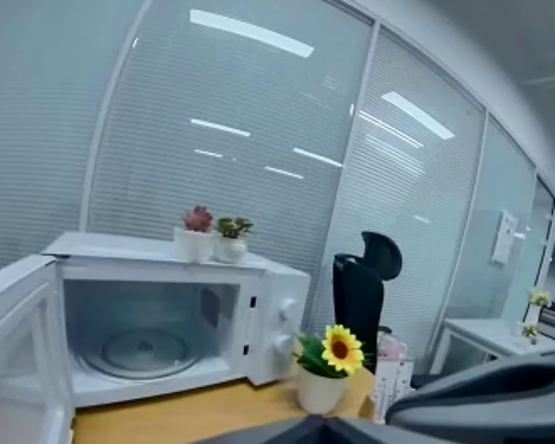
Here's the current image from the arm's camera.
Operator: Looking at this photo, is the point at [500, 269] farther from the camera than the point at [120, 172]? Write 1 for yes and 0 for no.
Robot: 1
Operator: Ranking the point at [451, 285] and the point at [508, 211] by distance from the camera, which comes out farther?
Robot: the point at [508, 211]
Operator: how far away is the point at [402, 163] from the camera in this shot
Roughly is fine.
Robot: ~1.4 metres
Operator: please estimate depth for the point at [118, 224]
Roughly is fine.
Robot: ~1.0 metres
